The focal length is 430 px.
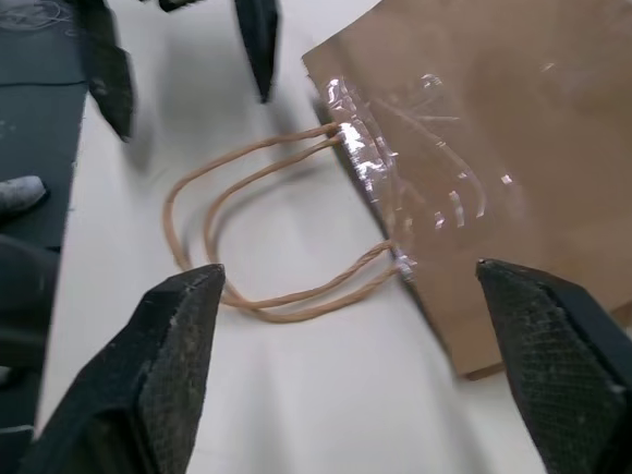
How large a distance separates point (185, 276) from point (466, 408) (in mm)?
128

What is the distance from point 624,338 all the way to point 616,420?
0.014m

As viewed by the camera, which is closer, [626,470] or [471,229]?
[626,470]

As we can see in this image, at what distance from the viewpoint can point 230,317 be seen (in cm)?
18.2

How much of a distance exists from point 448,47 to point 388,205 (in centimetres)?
8.6

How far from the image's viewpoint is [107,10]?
0.674 ft

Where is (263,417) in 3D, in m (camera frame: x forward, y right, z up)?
(0.161, -0.020, -0.068)

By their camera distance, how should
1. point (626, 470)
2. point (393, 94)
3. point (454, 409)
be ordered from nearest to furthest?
point (626, 470) → point (454, 409) → point (393, 94)

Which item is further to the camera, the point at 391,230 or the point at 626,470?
the point at 391,230

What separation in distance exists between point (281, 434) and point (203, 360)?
89mm

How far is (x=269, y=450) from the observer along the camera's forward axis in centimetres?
15.5

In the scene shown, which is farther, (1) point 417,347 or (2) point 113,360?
(1) point 417,347

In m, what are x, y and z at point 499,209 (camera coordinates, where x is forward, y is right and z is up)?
(0.175, 0.074, 0.011)

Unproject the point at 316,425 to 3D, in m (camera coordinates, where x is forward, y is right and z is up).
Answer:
(0.160, 0.000, -0.071)

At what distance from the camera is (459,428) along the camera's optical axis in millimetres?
162

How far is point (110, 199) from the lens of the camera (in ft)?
0.707

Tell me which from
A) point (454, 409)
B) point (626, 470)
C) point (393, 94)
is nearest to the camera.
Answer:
point (626, 470)

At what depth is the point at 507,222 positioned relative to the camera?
0.563 ft

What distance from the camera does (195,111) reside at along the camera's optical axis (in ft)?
0.828

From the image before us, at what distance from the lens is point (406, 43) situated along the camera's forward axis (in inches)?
8.92

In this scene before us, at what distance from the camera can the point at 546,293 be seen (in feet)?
0.251

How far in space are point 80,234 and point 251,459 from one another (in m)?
0.131

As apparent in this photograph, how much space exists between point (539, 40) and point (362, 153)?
9.1cm
